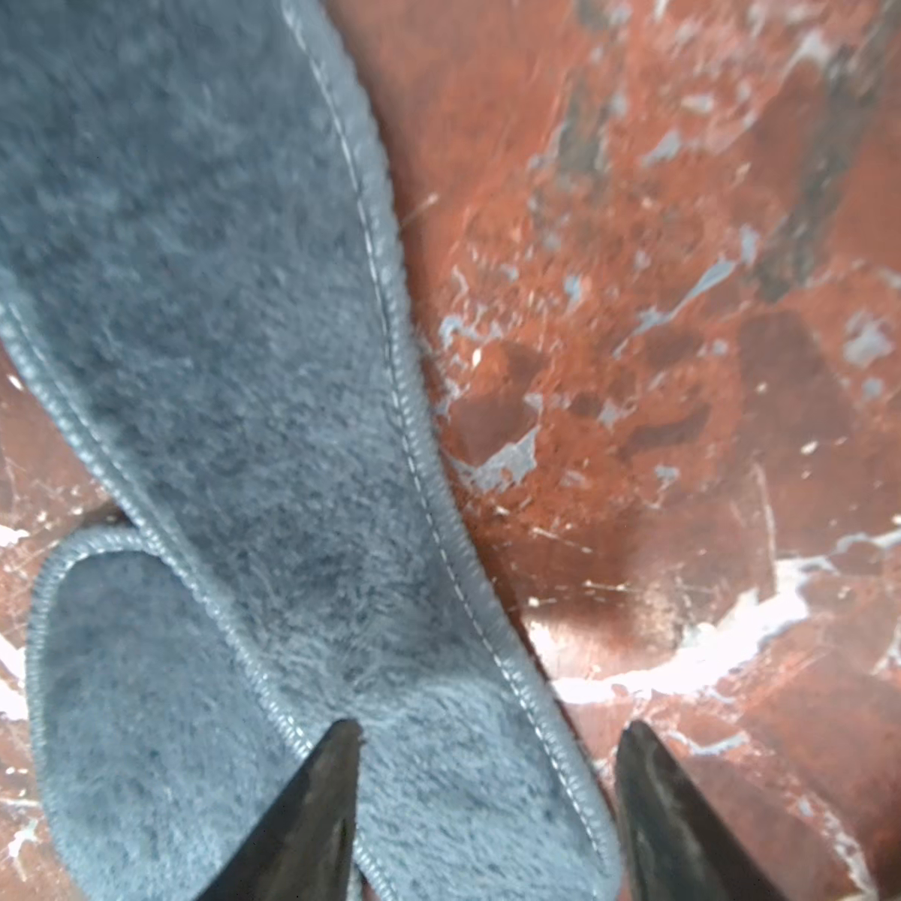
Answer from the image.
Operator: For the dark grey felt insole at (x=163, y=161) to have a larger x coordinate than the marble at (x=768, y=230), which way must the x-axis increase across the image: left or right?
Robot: left
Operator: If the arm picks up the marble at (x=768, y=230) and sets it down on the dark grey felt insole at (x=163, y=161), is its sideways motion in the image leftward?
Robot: yes
